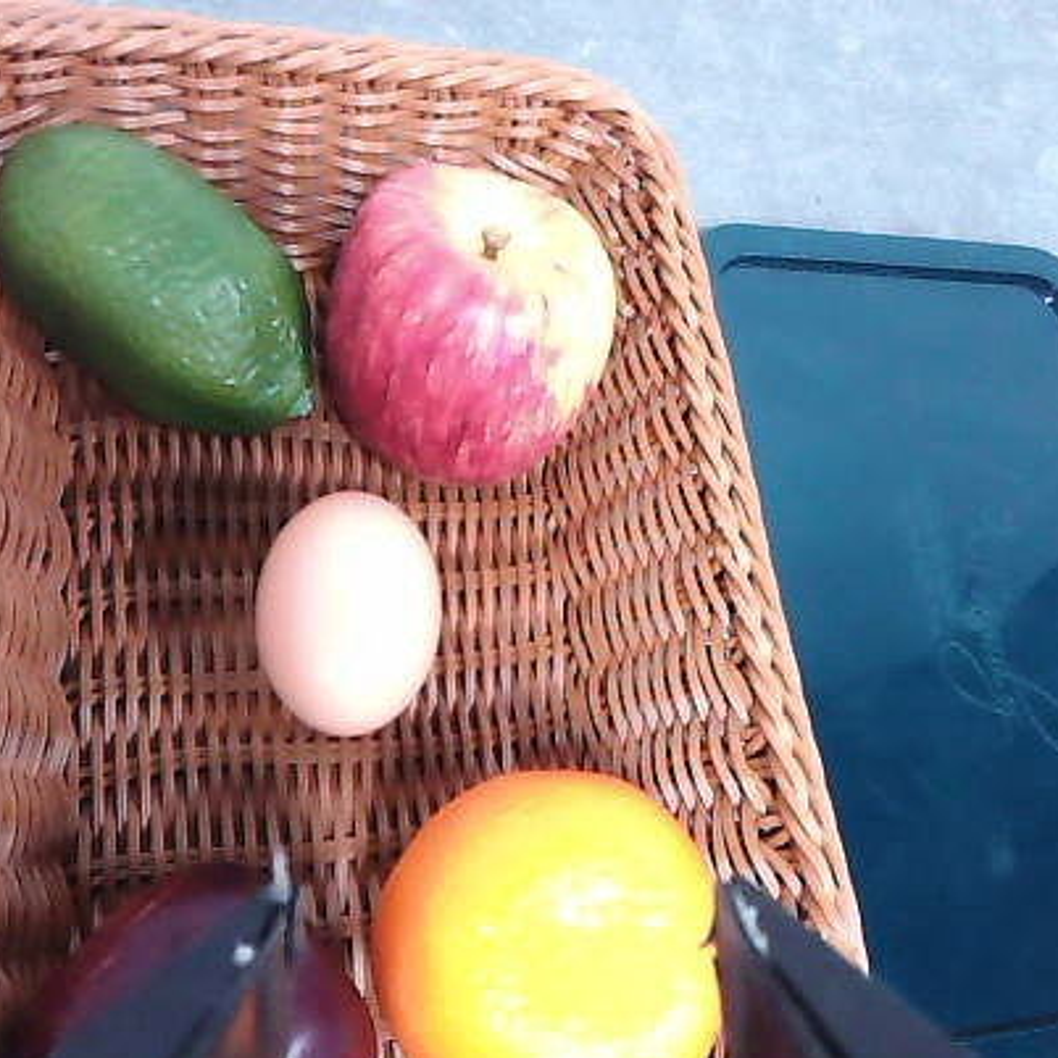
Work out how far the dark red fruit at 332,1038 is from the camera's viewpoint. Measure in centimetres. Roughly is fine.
Approximately 23 cm.
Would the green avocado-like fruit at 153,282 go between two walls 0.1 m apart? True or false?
True.
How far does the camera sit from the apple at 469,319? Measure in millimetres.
270 mm, roughly.
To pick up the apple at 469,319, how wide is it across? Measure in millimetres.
Roughly 69 mm.
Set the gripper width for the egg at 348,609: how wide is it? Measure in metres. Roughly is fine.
It measures about 0.04 m.
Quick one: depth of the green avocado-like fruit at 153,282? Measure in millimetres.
About 269 mm.
